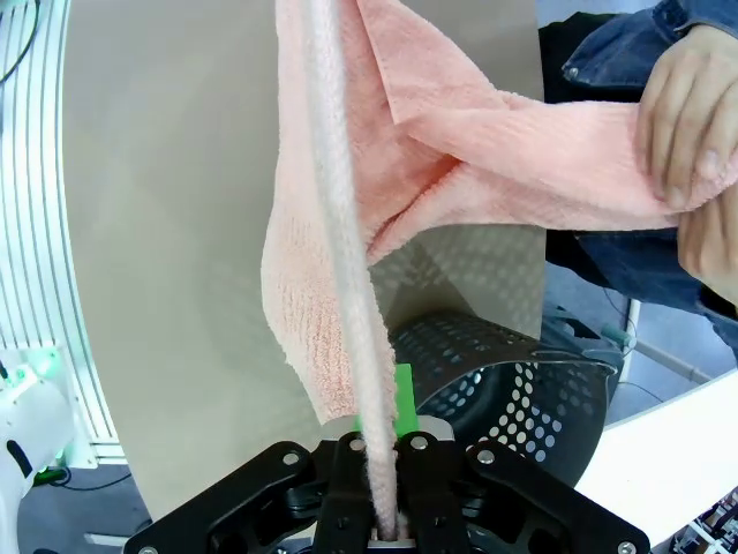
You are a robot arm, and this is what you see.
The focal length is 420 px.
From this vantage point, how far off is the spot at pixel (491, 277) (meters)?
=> 0.520 meters
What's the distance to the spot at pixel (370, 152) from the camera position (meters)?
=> 0.431 meters
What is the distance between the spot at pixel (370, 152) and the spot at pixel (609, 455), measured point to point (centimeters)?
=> 71.5 centimeters
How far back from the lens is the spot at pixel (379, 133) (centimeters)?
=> 42.4 centimeters
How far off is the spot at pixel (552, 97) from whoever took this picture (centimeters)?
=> 48.4 centimeters
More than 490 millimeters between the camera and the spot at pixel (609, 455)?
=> Yes
